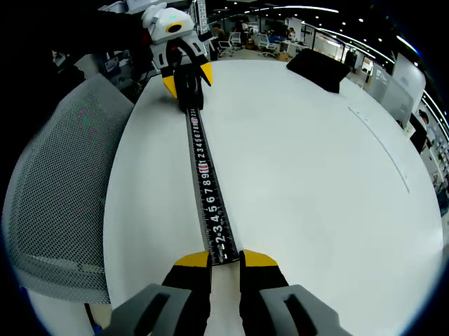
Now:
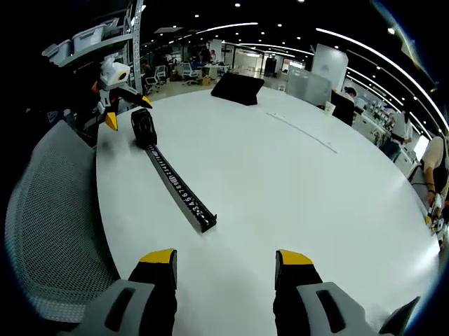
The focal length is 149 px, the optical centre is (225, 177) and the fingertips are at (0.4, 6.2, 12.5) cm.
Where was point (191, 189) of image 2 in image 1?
[219, 184]
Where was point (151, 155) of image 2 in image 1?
[189, 122]
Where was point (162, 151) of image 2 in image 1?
[204, 121]
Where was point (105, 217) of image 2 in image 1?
[113, 184]
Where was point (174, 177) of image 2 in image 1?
[206, 164]
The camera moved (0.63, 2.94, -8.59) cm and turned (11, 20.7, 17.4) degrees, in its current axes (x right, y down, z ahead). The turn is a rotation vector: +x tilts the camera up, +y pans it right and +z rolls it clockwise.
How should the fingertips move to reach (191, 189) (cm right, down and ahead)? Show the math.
In image 1: (219, 184)
Lens distortion: small
Without the rotation = (219, 184) rotated by (-11, -20.7, -17.4) degrees = (169, 225)
Parallax in y = 225 - 189 = 36 px
Pixels from centre = 225 - 177 = 48 px
Depth = (focal length * move down - pixels from centre * move ahead) / parallax = (149 * 2.94 - 48 * (-8.59)) / 36 = (438.06 - (-412.32)) / 36 = 850.38 / 36 = 23.6 cm
Right of the camera ~ -5.6 cm
Down from the camera ~ 1.9 cm
Offset = (right, down, depth) - fingertips = (-5.6, 1.9, 23.6) - (0.4, 6.2, 12.5) = (-6.0, -4.3, 11.1) cm
Between the fingers? no
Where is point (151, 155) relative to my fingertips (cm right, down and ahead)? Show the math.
In image 1: (189, 122)
Lens distortion: too large to triangulate
Depth ~ 27.3 cm
Right of the camera ~ -15.0 cm
Down from the camera ~ -4.6 cm
Offset = (right, down, depth) - fingertips = (-15.0, -4.6, 27.3) - (0.4, 6.2, 12.5) = (-15.4, -10.8, 14.8) cm
Between the fingers? no
